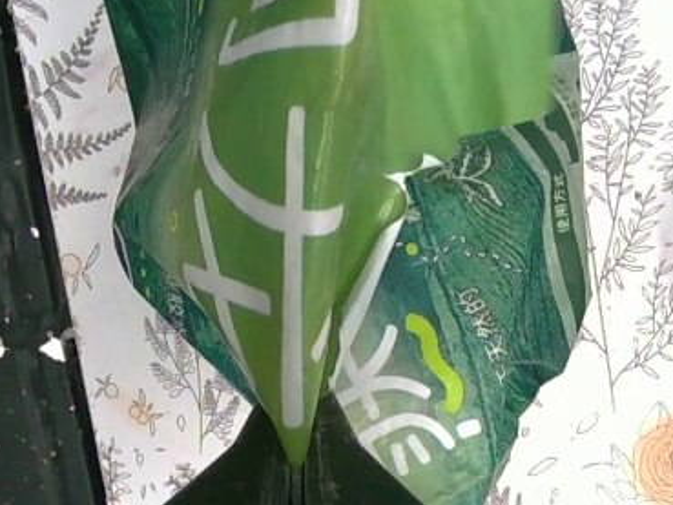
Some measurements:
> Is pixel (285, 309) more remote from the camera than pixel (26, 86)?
nope
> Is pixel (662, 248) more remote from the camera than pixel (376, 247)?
yep
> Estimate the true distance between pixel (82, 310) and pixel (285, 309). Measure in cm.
20.2cm
